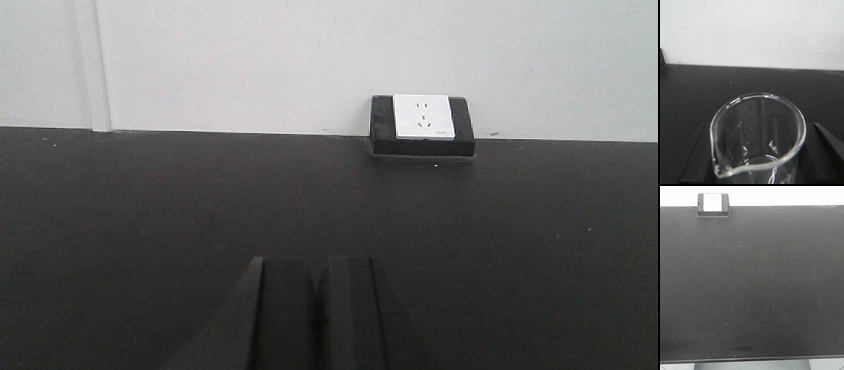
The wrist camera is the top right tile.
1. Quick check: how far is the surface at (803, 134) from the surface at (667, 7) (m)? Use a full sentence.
distance from the surface at (803, 134) to the surface at (667, 7) is roughly 0.71m
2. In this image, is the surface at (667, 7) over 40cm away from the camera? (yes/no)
Yes
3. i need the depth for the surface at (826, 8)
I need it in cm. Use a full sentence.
The surface at (826, 8) appears at a camera distance of 64cm.
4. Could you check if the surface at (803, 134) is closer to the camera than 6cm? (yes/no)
No
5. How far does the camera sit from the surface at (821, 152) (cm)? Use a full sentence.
From where the picture was taken, the surface at (821, 152) is about 9cm away.
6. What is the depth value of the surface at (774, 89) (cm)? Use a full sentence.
The z-distance from the camera to the surface at (774, 89) is 65cm.
